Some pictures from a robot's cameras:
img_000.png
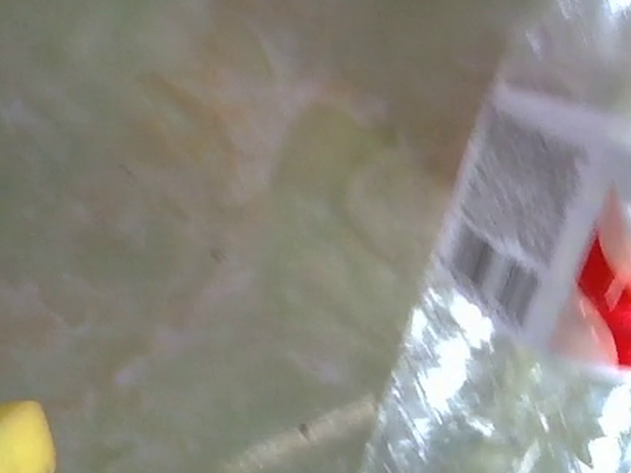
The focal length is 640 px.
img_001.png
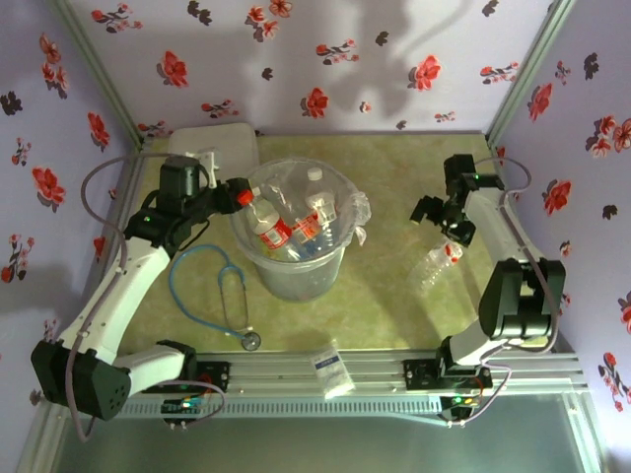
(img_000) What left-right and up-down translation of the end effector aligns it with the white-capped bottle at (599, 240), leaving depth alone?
0.048 m right; 0.005 m up

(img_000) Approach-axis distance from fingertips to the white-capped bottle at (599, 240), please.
approximately 0.044 m

